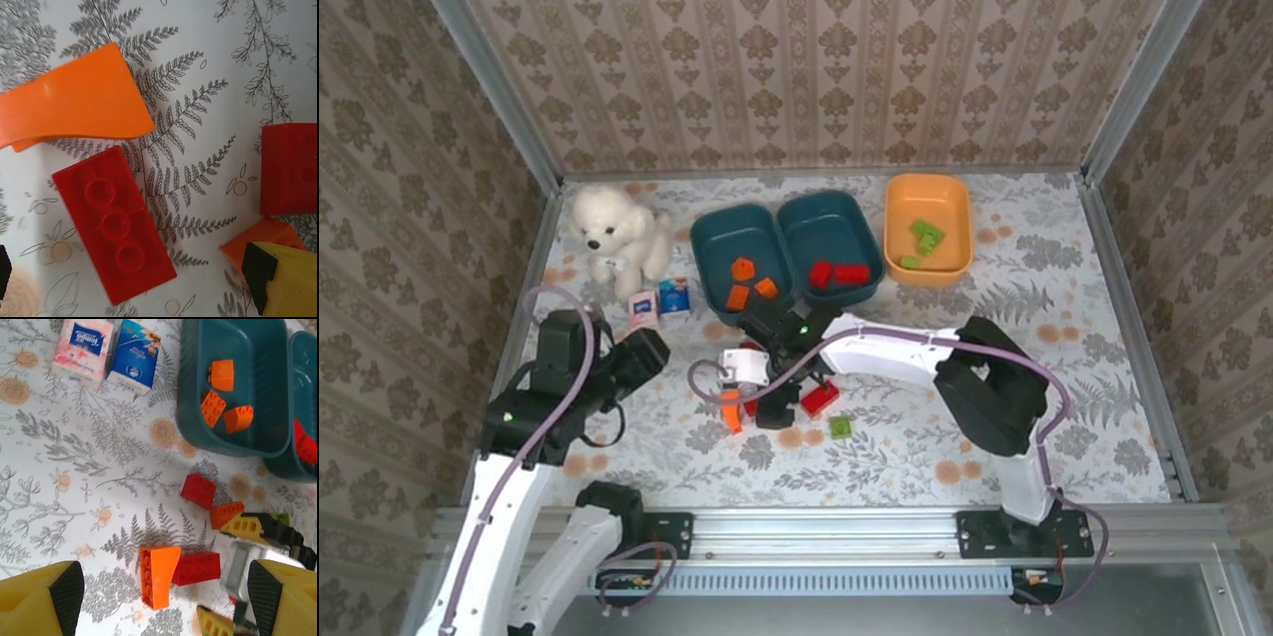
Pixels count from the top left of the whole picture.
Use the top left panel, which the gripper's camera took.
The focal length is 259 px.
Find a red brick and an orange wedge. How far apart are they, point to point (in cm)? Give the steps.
Red brick: pixel (114, 224), depth ~ 11.1 cm
Orange wedge: pixel (65, 105), depth ~ 9.9 cm
Gap across the image ~ 5.2 cm
Depth gap = 11.1 - 9.9 = 1.2 cm
Distance = sqrt(gap across the image**2 + depth gap**2) = sqrt(5.2**2 + 1.2**2) = 5.3 cm
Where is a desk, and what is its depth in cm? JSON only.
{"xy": [228, 80], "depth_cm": 13.4}
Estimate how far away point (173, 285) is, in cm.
13.7
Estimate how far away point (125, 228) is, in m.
0.112
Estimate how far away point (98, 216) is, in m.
0.111
